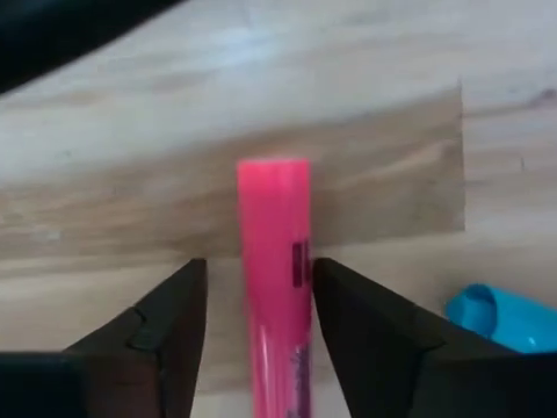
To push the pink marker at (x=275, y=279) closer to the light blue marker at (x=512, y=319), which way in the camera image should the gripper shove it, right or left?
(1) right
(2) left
1
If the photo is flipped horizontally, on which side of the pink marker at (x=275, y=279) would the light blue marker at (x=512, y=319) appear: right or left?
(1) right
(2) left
2
